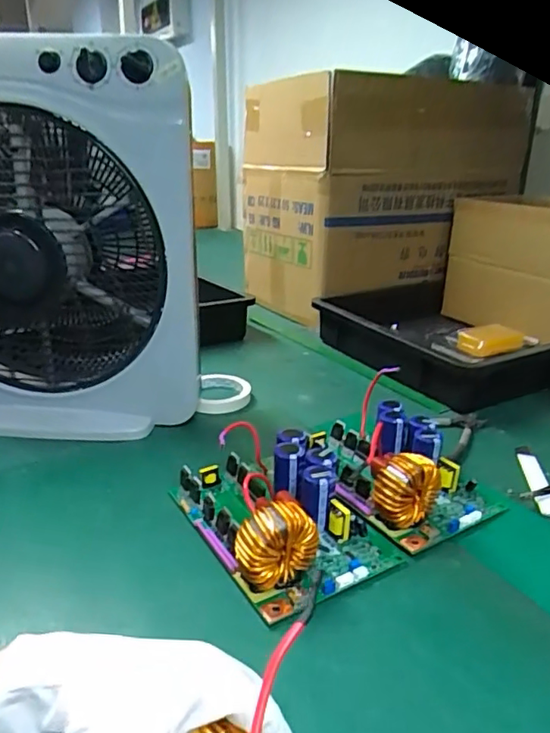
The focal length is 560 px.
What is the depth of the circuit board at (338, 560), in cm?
50.7
